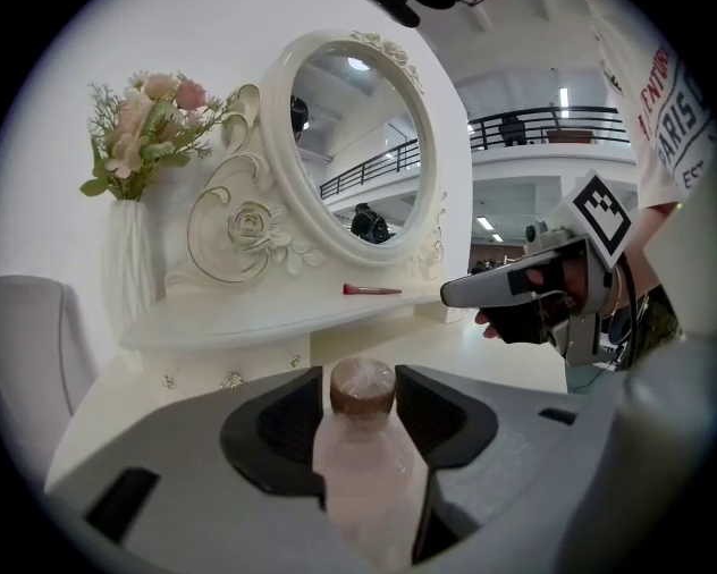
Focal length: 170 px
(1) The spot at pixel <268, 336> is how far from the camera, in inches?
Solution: Around 5.7 in.
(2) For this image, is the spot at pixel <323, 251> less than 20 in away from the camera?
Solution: Yes
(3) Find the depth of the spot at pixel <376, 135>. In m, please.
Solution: Roughly 3.394 m.
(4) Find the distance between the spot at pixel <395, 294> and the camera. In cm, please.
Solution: Approximately 33.2 cm.
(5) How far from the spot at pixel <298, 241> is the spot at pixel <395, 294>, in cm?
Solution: approx 20.3 cm
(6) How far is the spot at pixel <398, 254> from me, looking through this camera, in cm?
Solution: Looks like 41.8 cm.
